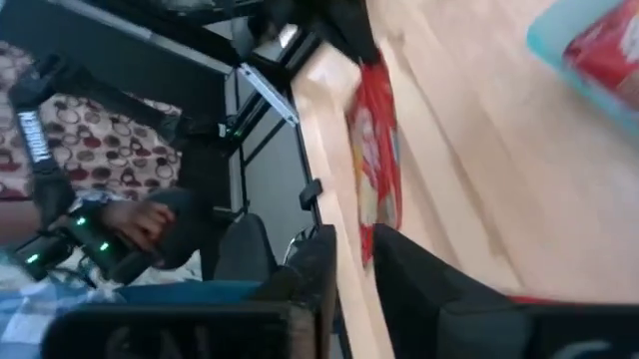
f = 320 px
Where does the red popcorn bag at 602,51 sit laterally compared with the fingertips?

7.8 inches right

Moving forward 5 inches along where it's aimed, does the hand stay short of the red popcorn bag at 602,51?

Yes

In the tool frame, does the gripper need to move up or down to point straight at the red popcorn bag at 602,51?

Up

